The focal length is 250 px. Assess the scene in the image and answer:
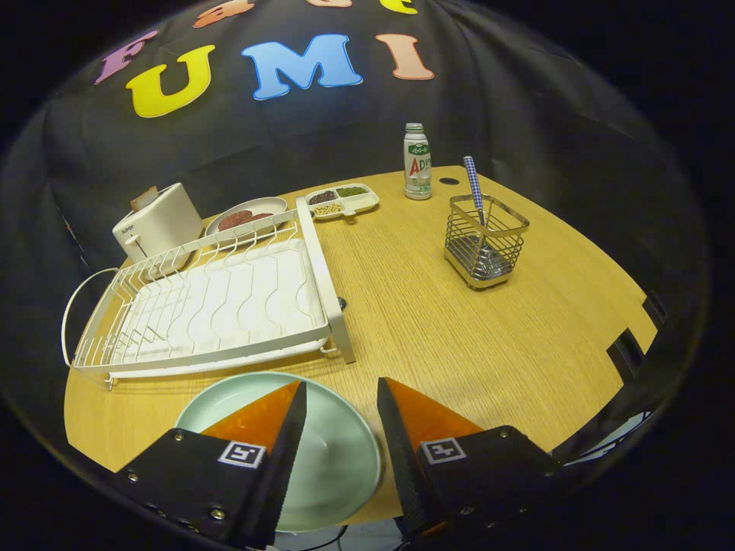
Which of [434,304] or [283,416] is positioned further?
[434,304]

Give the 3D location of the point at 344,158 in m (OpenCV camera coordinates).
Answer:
(-0.067, -0.446, 0.743)

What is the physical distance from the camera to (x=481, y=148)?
0.853 m

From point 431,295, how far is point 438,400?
15.1 cm

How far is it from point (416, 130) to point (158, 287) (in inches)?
24.66

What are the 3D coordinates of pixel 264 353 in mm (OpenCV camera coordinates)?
(-101, 90, 223)

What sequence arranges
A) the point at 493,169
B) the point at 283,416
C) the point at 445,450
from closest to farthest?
the point at 445,450 → the point at 283,416 → the point at 493,169

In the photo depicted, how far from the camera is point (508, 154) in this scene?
749 millimetres

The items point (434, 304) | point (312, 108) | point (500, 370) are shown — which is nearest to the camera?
point (500, 370)

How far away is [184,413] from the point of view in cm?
15.9

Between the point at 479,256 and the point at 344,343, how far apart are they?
0.210 metres

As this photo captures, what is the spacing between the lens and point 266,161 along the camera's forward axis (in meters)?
0.660

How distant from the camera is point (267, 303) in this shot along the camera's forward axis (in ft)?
1.047

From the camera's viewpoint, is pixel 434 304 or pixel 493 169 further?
pixel 493 169

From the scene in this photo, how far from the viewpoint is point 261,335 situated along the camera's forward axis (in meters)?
0.277

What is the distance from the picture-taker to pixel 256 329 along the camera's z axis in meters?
0.285

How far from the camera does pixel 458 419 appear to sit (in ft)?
0.289

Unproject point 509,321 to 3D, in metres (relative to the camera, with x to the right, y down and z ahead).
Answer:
(0.171, 0.060, 0.260)

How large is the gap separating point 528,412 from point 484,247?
0.222m

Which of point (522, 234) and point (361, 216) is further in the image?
point (361, 216)

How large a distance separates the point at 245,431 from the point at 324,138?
0.840 meters

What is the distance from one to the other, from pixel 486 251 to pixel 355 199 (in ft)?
1.107

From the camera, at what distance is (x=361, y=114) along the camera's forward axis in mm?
662
